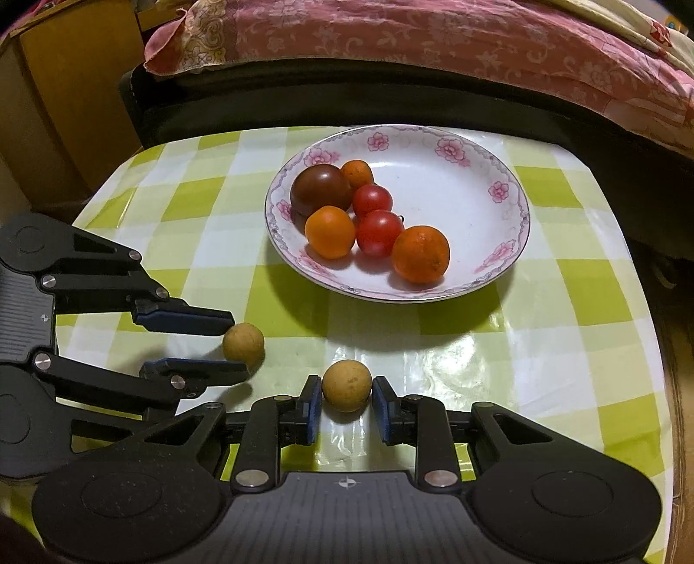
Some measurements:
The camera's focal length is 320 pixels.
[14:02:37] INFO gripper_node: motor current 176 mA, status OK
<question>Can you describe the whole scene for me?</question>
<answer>A table is covered with a shiny yellow-green and white checkered cloth, and a white plate with pink flowers on it holds red, orange and dark brown round produce. Two black grippers reach in from the left and bottom, each with a small tan ball-like object at its tips. Behind the table is a dark edge with pink patterned fabric above it.</answer>
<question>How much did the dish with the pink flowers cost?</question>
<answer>I can't tell its price from the photo.</answer>
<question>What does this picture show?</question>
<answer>Two black grippers each hold or touch a small tan round object on a checkered tablecloth, near a floral-rimmed plate of small round produce.</answer>
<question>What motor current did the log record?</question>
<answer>176 mA</answer>
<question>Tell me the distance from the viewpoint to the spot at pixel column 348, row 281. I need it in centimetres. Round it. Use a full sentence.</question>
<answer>The spot at pixel column 348, row 281 has a depth from the camera of 19 cm.</answer>
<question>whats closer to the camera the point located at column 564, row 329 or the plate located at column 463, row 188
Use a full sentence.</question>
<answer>Out of the point located at column 564, row 329 and the plate located at column 463, row 188, closest to the camera is the point located at column 564, row 329.</answer>
